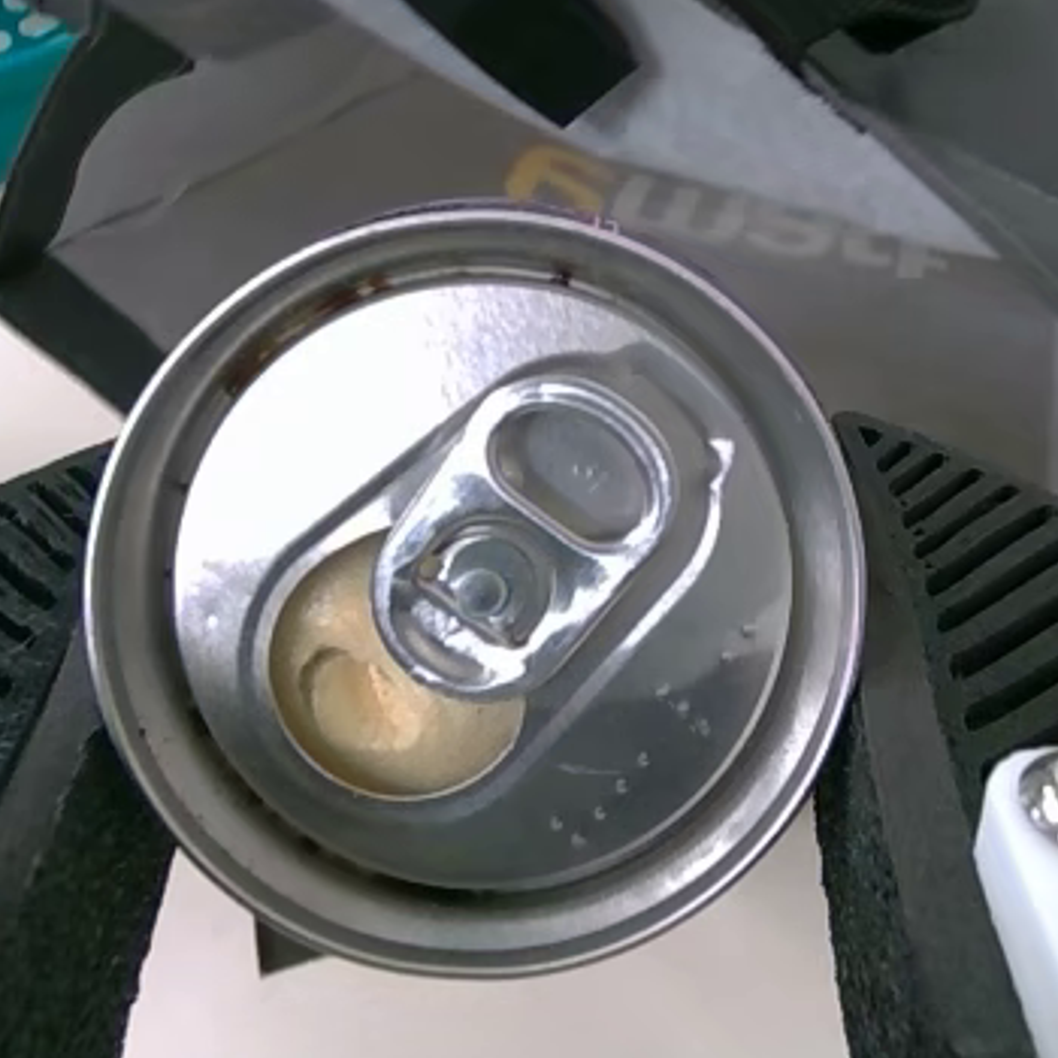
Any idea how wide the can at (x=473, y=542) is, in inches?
2.2 inches
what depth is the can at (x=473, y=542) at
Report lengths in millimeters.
86 millimeters
